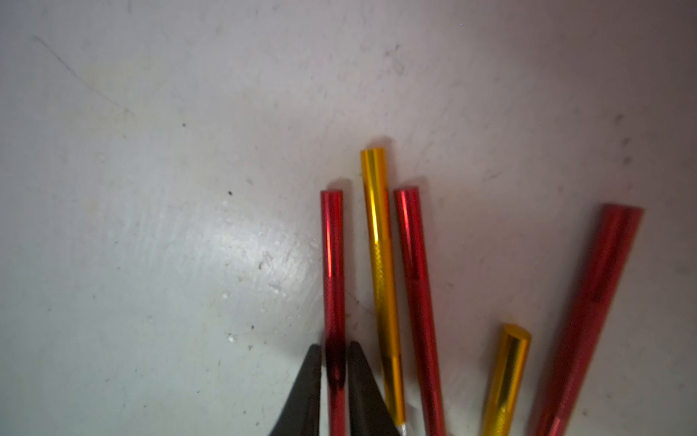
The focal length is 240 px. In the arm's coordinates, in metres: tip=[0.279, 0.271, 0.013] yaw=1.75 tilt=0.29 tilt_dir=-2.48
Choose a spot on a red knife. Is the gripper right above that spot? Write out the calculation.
Red knife: at (332, 264)
Going straight down, the gripper lands at: (339, 349)
Offset right in the image ≈ -0.002 m
Offset up in the image ≈ 0.037 m
Image right, in the arm's axes = (cos(yaw), sin(yaw)) = (cos(1.75), sin(1.75)) = (-0.178, 0.984)
Image up, in the arm's axes = (-sin(yaw), cos(yaw)) = (-0.984, -0.178)
Move = offset right × image right + offset up × image up = -0.002 × (-0.178, 0.984) + 0.037 × (-0.984, -0.178) = (-0.036, -0.009) m
Goal = tip + move = (0.279, 0.271) + (-0.036, -0.009) = (0.243, 0.262) m
Length of the move = √((-0.036)² + (-0.009)²) = 0.037 m
Lined up (within 0.02 m)? 0.037 ≥ 0.02, so no
